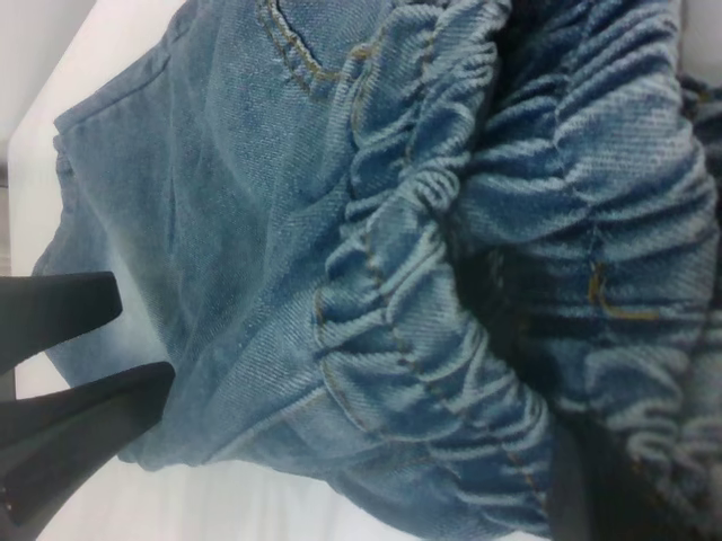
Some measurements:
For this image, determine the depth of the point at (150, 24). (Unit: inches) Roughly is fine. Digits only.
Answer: 16
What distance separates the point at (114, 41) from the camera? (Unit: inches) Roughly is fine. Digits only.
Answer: 19
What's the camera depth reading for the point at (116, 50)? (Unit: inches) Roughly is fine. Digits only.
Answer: 19
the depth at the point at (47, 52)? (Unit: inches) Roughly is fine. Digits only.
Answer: 25
